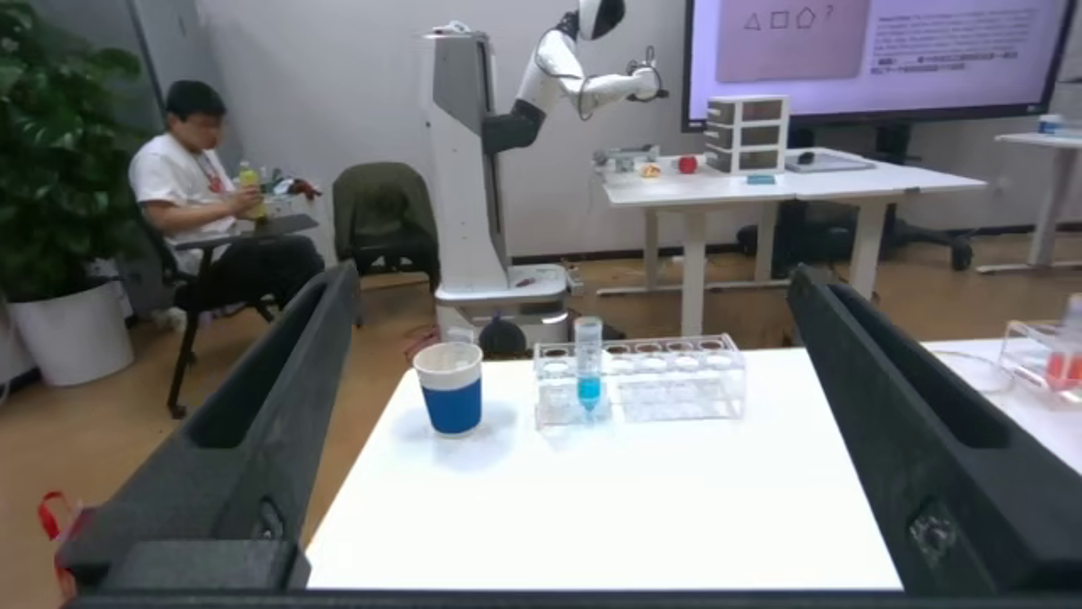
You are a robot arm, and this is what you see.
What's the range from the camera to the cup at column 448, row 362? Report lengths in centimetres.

62.6 centimetres

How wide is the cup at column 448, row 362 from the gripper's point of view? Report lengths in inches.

2.5 inches

